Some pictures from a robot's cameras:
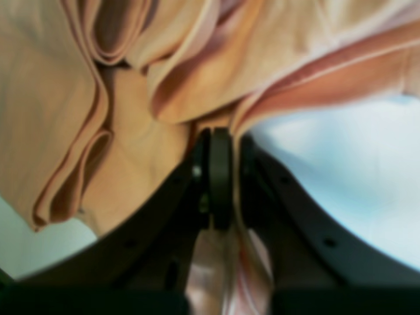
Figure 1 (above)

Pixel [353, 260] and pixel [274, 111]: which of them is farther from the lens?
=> Pixel [274, 111].
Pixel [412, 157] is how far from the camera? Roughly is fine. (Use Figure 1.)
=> 4 in.
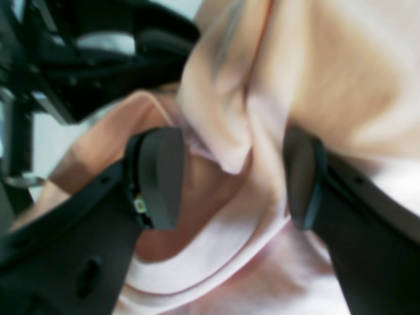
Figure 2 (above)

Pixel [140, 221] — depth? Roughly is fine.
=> 4 in.
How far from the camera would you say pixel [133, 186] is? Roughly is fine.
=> 3 in.
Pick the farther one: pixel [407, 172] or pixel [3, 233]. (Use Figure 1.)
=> Pixel [3, 233].
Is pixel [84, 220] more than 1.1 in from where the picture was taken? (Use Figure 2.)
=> Yes.
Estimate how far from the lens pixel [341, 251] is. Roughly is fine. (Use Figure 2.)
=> 3 in.
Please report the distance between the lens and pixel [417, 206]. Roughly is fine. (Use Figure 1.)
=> 4 in.
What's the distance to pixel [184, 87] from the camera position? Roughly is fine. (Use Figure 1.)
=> 5 in.
